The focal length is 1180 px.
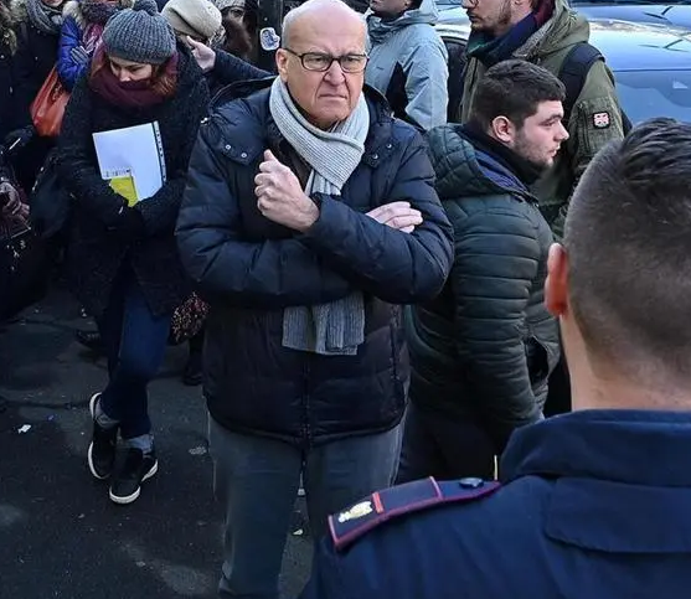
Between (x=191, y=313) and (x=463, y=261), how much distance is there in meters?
1.80

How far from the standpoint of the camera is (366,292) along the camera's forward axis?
114 inches

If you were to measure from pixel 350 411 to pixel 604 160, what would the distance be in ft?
5.54

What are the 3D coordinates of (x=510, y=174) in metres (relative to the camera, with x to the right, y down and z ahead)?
(0.45, -0.34, 3.22)

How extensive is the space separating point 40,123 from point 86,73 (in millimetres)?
1420

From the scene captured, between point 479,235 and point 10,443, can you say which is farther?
point 10,443

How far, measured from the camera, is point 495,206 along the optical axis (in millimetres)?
3121

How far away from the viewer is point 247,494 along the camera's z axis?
303cm

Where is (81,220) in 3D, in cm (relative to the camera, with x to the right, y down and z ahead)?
(-94, -28, 431)

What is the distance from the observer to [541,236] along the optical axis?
123 inches

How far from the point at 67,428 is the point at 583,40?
107 inches

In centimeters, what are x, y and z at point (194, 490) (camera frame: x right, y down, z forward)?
(-60, 76, 469)

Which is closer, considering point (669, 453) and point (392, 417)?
point (669, 453)

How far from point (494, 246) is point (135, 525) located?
6.70 ft

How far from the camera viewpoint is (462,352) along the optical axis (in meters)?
3.19

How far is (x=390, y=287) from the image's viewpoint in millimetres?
2818

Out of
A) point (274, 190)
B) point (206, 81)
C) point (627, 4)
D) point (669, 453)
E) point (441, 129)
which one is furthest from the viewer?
point (627, 4)

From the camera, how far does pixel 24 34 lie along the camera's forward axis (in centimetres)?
696

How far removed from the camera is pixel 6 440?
5113 millimetres

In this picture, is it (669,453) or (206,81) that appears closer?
(669,453)

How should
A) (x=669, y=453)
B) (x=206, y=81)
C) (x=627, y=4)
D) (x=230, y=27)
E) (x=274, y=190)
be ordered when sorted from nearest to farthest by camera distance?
(x=669, y=453)
(x=274, y=190)
(x=206, y=81)
(x=230, y=27)
(x=627, y=4)

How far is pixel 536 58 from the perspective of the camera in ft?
14.9

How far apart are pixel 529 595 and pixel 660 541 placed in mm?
134
